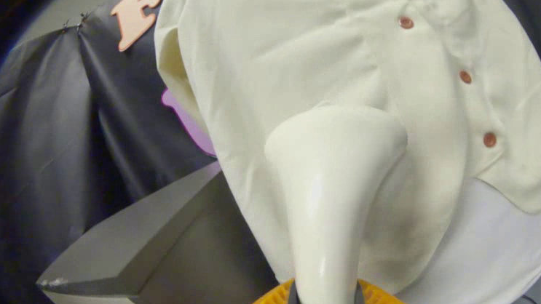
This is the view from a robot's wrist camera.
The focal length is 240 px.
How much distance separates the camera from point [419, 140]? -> 17.1 centimeters
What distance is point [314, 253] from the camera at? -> 10.8 centimeters
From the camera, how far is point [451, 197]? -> 16.6 centimeters
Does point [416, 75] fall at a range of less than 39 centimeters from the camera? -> yes
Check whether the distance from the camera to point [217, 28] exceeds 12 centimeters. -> yes
